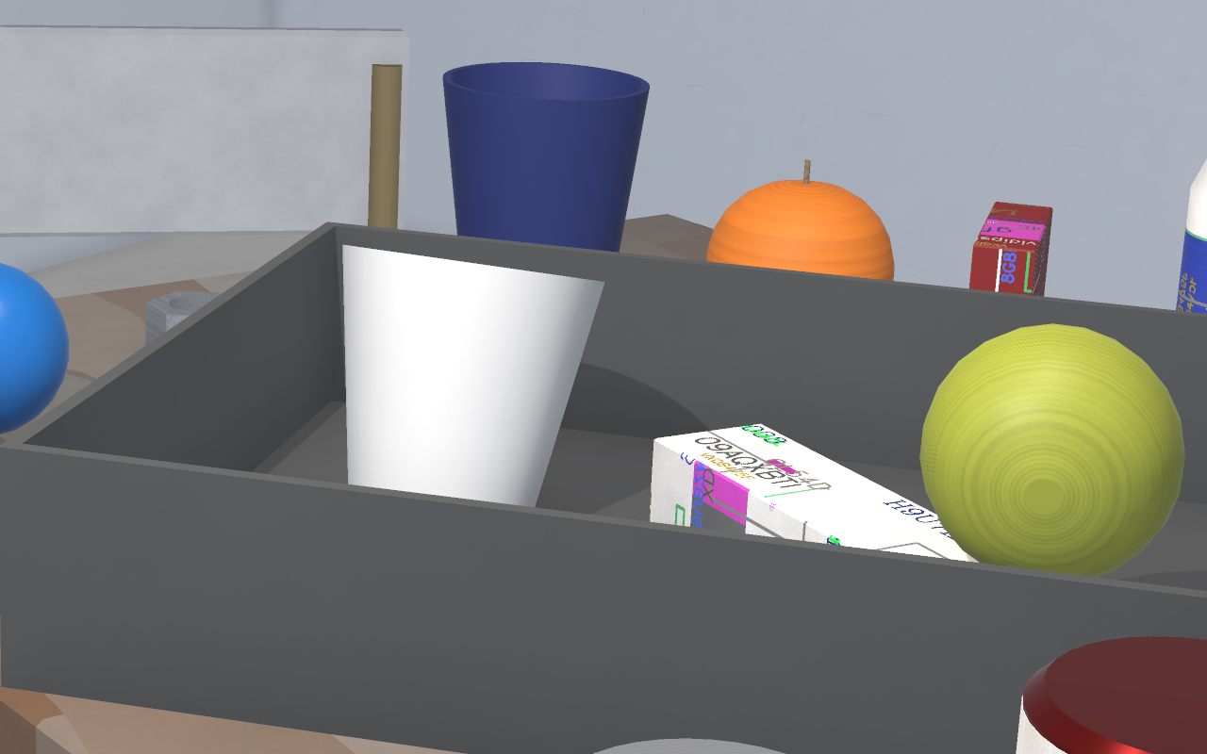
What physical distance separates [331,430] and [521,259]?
0.099 metres

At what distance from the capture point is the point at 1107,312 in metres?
0.981

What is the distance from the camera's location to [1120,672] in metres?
0.554

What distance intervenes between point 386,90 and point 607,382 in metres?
1.428

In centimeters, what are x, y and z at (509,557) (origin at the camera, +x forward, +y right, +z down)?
(73.7, -2.6, 5.0)

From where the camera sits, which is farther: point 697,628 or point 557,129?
point 557,129

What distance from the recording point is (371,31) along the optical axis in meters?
2.419

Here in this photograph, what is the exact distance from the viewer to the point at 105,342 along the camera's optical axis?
1.131 metres

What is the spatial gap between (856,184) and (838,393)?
145.60 inches

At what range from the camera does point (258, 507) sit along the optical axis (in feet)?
2.460

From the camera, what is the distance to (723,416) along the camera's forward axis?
102.4 cm

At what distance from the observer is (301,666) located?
76.1 cm

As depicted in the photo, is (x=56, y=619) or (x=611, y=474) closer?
(x=56, y=619)

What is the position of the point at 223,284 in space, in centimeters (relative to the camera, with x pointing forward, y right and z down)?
(123.2, -17.7, -4.3)

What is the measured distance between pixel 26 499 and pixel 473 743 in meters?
0.147

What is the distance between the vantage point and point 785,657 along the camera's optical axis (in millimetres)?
727

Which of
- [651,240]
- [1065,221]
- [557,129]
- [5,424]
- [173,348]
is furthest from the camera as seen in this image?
[1065,221]
